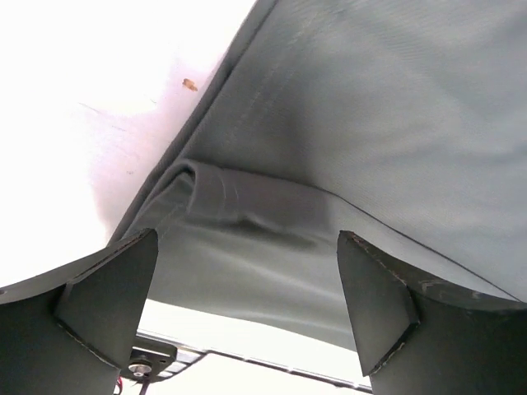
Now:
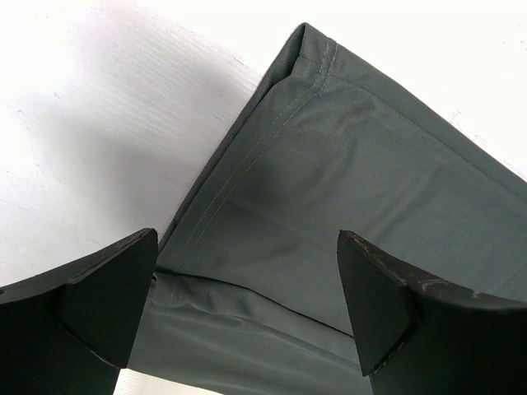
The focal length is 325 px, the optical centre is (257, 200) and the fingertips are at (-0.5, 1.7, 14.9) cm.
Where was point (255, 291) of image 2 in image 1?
[342, 197]
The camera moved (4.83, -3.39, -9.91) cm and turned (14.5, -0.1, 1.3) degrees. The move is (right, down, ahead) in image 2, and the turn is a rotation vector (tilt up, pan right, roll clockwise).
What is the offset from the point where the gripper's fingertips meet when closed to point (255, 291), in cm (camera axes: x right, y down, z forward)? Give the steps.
In image 1: (342, 197)
Lens distortion: small
Without the rotation = (342, 197) rotated by (-14.5, 0.1, -1.3) degrees = (346, 279)
Disparity in x = 346 - 255 = 91 px
Pixels from centre = 346 - 257 = 89 px
Depth = (focal length * move right - pixels from centre * move ahead) / disparity = (325 * 4.83 - 89 * (-9.91)) / 91 = (1569.75 - (-881.99)) / 91 = 2451.74 / 91 = 26.9 cm
Right of the camera = (x - centre x) * depth / focal length = (255 - 257) * 26.9 / 325 = -0.2 cm
Down from the camera = (y - centre y) * depth / focal length = (291 - 200) * 26.9 / 325 = 7.5 cm
From the fingertips = (right, down, depth) - fingertips = (-0.2, 7.5, 26.9) - (-0.5, 1.7, 14.9) = (0.3, 5.8, 12.0) cm
Between the fingers? no
